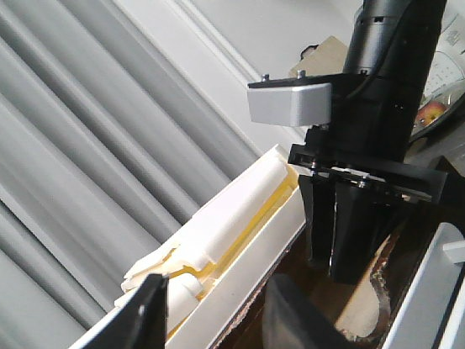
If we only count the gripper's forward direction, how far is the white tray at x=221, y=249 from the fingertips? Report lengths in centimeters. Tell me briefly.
21.4 centimeters from the fingertips.
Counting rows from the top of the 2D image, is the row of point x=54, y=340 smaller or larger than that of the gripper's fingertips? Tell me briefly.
The row number is larger for point x=54, y=340.
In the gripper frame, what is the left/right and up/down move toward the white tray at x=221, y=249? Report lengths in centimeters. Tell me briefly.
Go 0.8 centimeters right and 10.3 centimeters down.
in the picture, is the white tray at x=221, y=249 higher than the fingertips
Yes.
